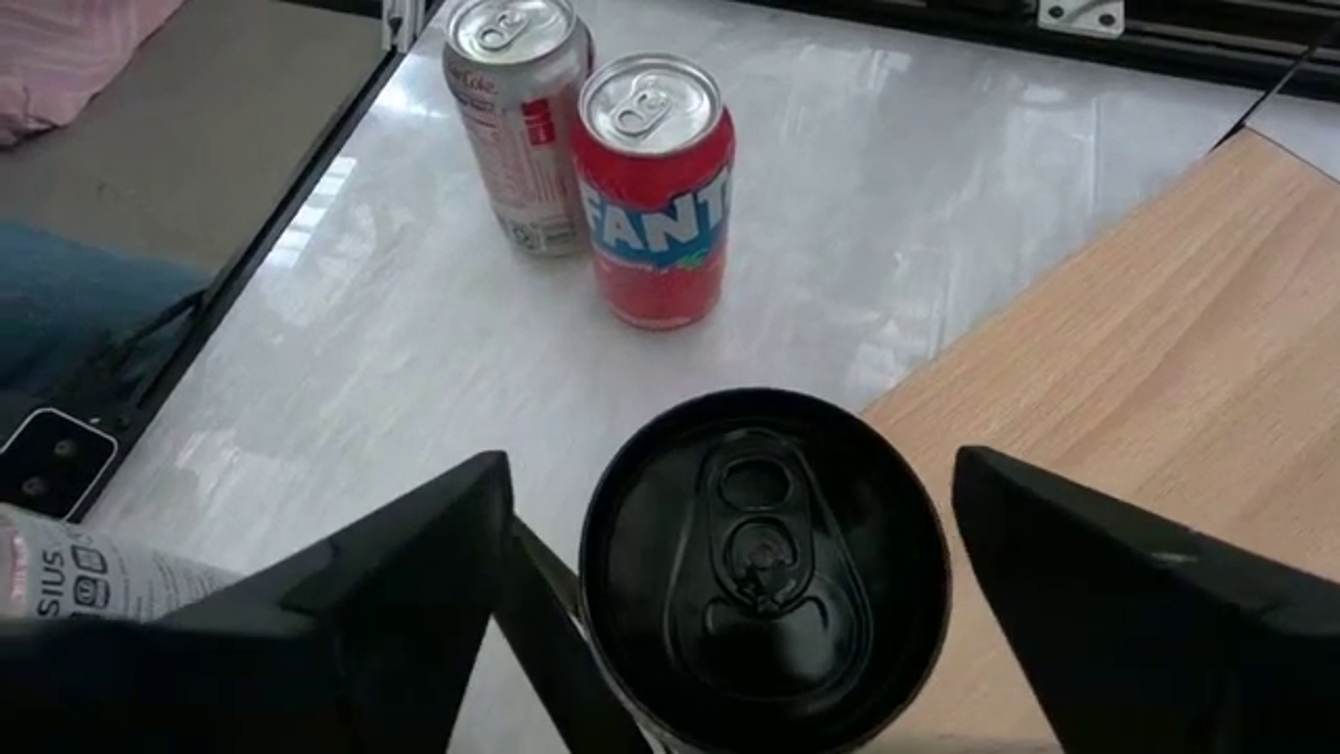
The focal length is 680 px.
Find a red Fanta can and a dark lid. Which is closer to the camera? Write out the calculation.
Red Fanta can: pixel (654, 139), depth ~ 24.4 cm
Dark lid: pixel (765, 564), depth ~ 10.2 cm
Compare the depths: 10.2 < 24.4
Closer: dark lid
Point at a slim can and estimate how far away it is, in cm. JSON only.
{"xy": [72, 572], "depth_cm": 16.5}
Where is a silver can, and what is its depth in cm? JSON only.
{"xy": [518, 53], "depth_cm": 26.6}
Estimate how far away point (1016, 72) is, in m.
0.428
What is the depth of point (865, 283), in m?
0.358
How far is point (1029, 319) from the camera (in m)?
0.294
